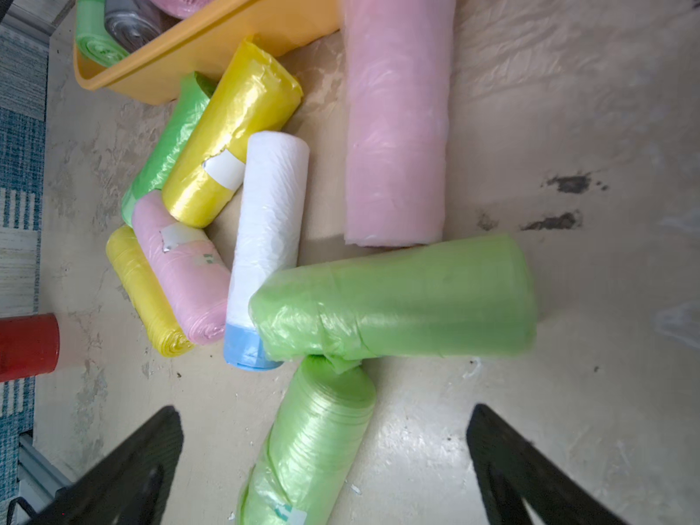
Estimate how far from the lens the table seen at (545, 410) is. Reply in plain English.
=> Along the camera's viewing axis, the table seen at (545, 410) is 6.0 inches out.
The pale green roll seen at (313, 436) — depth? Reply in plain English.
=> The camera is separated from the pale green roll seen at (313, 436) by 6.1 inches.
Is the spot at (236, 187) out past 5 inches from the camera?
=> Yes.
Find the real distance, not the image one, between the spot at (71, 355) and the pale green roll seen at (313, 436). Reply in plain English.
=> From the spot at (71, 355) to the pale green roll seen at (313, 436) it is 18.7 inches.
